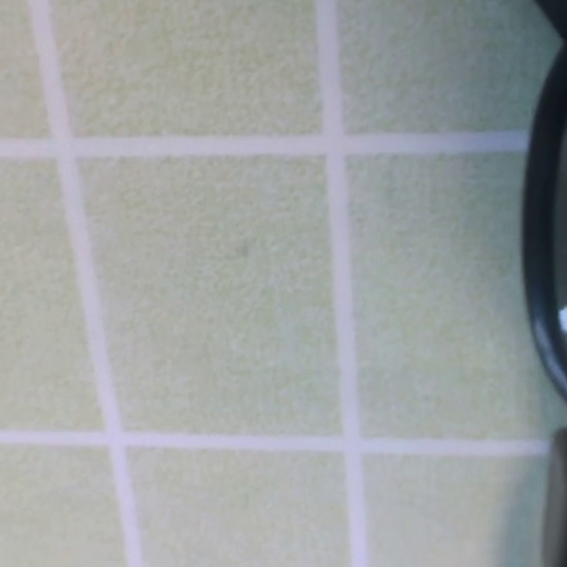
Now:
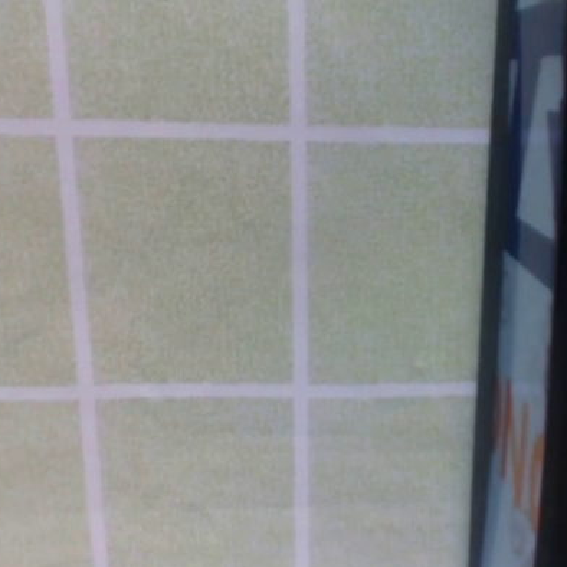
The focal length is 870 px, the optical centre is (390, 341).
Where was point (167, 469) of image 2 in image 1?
out of view
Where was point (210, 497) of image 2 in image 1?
out of view
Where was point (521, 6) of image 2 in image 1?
out of view
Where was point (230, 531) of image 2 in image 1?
out of view
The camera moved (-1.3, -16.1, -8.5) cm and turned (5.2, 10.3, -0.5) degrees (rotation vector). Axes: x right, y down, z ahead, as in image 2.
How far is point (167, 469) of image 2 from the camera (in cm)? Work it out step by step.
Same point in image 1: out of view, so can't triangulate
Depth ≈ 16.5 cm
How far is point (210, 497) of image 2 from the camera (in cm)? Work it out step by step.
Same point in image 1: out of view, so can't triangulate
Depth ≈ 16.7 cm
